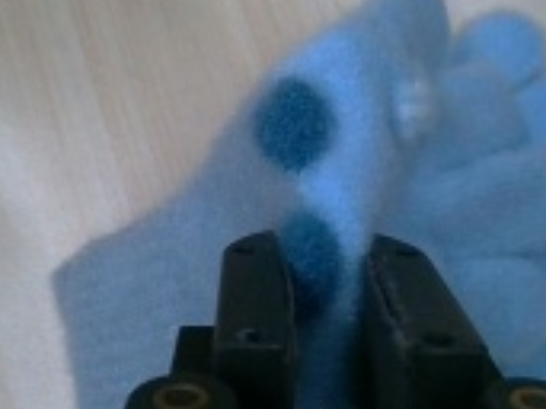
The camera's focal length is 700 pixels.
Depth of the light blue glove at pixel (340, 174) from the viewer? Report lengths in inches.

3.5 in or so.

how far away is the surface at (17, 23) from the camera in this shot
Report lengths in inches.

6.8 in or so.

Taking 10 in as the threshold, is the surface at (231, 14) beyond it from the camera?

No

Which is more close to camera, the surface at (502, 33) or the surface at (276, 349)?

It's the surface at (276, 349).

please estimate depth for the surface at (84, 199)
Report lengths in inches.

Looks like 6.5 in.

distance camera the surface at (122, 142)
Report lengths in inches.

Close to 6.6 in.

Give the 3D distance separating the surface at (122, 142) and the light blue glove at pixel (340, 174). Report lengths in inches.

They're about 3.6 in apart.

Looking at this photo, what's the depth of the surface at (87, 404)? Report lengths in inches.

About 6.2 in from the camera.

